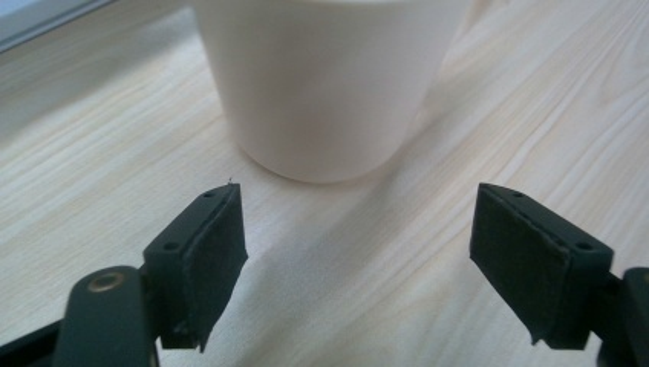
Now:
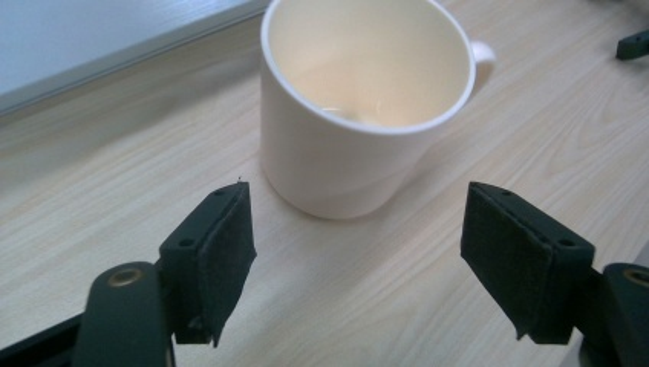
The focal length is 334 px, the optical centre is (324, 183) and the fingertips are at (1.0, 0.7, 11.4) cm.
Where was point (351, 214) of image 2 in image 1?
[350, 175]
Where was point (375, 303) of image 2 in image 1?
[393, 287]
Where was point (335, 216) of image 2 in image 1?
[330, 179]
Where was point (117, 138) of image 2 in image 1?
[48, 112]
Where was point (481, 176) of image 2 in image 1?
[514, 115]
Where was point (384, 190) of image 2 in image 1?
[387, 146]
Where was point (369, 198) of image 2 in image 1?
[369, 156]
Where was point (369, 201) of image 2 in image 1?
[370, 159]
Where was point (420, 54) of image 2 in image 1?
out of view
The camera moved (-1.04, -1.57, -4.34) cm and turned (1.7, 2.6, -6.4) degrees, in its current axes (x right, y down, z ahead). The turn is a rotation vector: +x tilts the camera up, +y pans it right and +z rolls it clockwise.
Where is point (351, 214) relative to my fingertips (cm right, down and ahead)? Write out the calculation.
In image 1: (350, 175)
Lens distortion: small
Corrected for the turn = (350, 175) rotated by (-1.7, -2.6, 6.4) degrees = (335, 187)
Shift in y = 187 - 214 = -27 px
Pixels from centre = 187 - 183 = 4 px
Depth = (focal length * move down - pixels from centre * move ahead) / shift = (334 * (-1.57) - 4 * (-4.34)) / (-27) = (-524.38 - (-17.36)) / (-27) = -507.02 / (-27) = 18.8 cm
Right of the camera = (x - centre x) * depth / focal length = (351 - 324) * 18.8 / 334 = 1.5 cm
Down from the camera = (y - centre y) * depth / focal length = (214 - 183) * 18.8 / 334 = 1.7 cm
Offset = (right, down, depth) - fingertips = (1.5, 1.7, 18.8) - (1.0, 0.7, 11.4) = (0.5, 1.0, 7.4) cm
Between the fingers? no
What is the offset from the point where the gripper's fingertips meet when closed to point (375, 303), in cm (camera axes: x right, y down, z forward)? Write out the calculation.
In image 1: (393, 287)
Lens distortion: small
Corrected for the turn = (393, 287) rotated by (-1.7, -2.6, 6.4) degrees = (365, 303)
Shift in x = 365 - 375 = -10 px
Pixels from centre = 365 - 324 = 41 px
Depth = (focal length * move right - pixels from centre * move ahead) / shift = (334 * (-1.04) - 41 * (-4.34)) / (-10) = (-347.36 - (-177.94)) / (-10) = -169.42 / (-10) = 16.9 cm
Right of the camera = (x - centre x) * depth / focal length = (375 - 324) * 16.9 / 334 = 2.6 cm
Down from the camera = (y - centre y) * depth / focal length = (303 - 183) * 16.9 / 334 = 6.1 cm
Offset = (right, down, depth) - fingertips = (2.6, 6.1, 16.9) - (1.0, 0.7, 11.4) = (1.6, 5.4, 5.5) cm
Between the fingers? no
